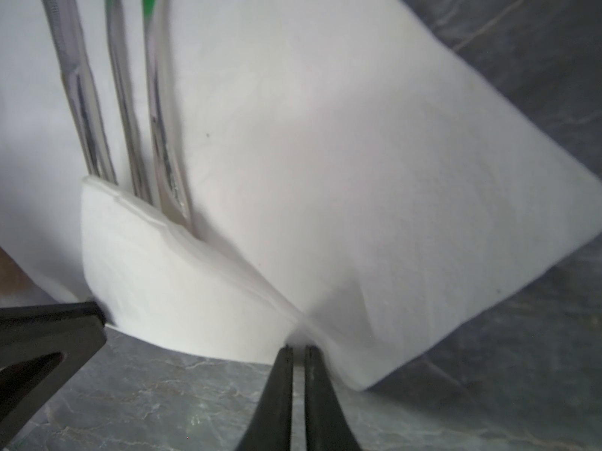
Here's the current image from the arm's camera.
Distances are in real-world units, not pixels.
Prompt: Say how far point (522, 416) is from point (496, 396). Use a full sentence.
Response: In the real scene, point (522, 416) and point (496, 396) are separated by 0.9 centimetres, point to point.

Prompt: What's the range from the camera to the thin white paper napkin at (363, 176)? Use a full sentence.
Response: The thin white paper napkin at (363, 176) is at a depth of 7.0 centimetres.

Prompt: Tell which is farther away: point (47, 199) or point (534, 268). Use a full sentence.
Response: As for point (47, 199) and point (534, 268), the farther away is point (47, 199).

Prompt: How far away from the viewer does point (352, 297) sit? Use a full sentence.
Response: The camera sees point (352, 297) at a depth of 8.2 centimetres.

Prompt: Give the depth of point (279, 123) relative to the camera. Use a full sentence.
Response: In this image, the depth of point (279, 123) is roughly 7.2 centimetres.

Prompt: Length of the straight line joining the thin white paper napkin at (363, 176) and point (487, 344)? Use a full sentence.
Response: As the crow flies, the thin white paper napkin at (363, 176) to point (487, 344) is 5.9 centimetres.

